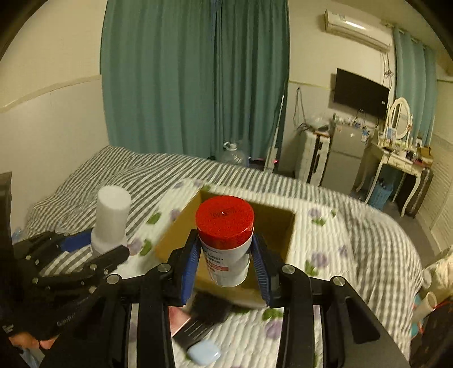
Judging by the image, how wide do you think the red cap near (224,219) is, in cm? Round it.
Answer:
3 centimeters or so.
